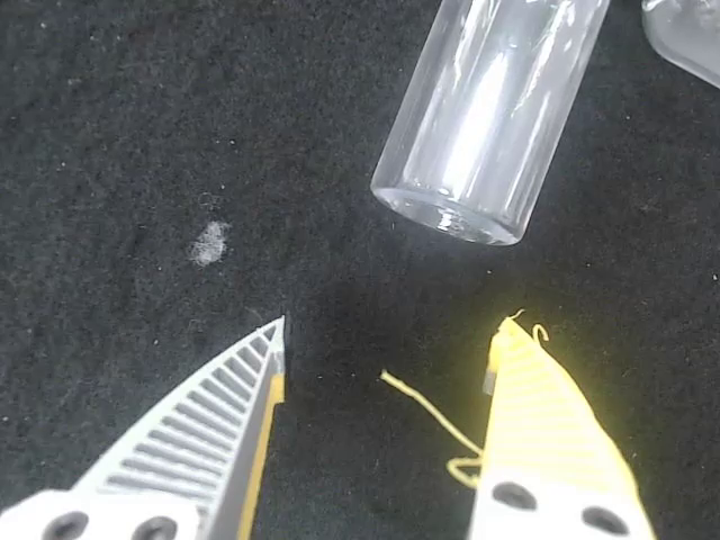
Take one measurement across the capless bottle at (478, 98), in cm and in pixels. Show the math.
Real span: about 4.2 cm
Edges: (413, 74), (562, 130)
Span in the image = sqrt((562 - 413)^2 + (130 - 74)^2) = 159 px
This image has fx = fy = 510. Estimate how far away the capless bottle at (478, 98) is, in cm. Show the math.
Distance from the camera = focal length * real span / span in the image = 510 * 4.2 / 159 = 13.5 cm
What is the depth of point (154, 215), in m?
0.147
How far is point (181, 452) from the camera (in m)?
0.086
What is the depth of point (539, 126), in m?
0.129
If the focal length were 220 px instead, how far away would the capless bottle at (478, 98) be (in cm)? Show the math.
Distance from the camera = focal length * real span / span in the image = 220 * 4.2 / 159 = 5.8 cm
